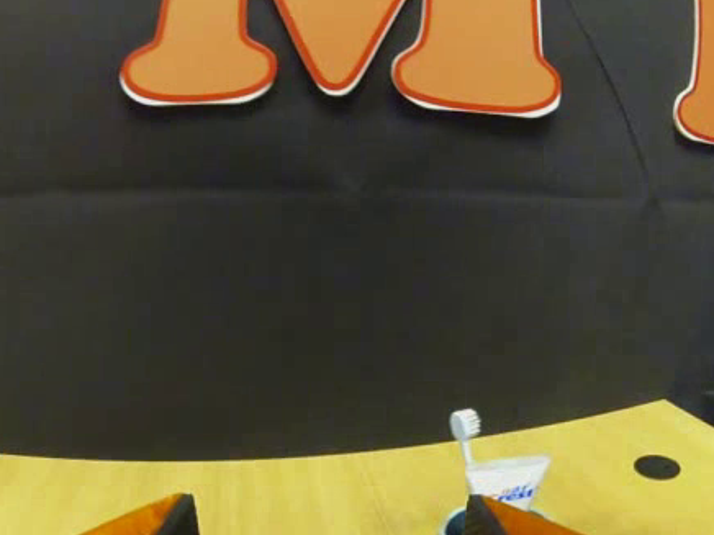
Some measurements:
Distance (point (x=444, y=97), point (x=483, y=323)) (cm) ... 26.0
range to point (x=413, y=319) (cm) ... 50.9
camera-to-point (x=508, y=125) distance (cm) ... 45.7
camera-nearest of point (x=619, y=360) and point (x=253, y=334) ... point (x=253, y=334)
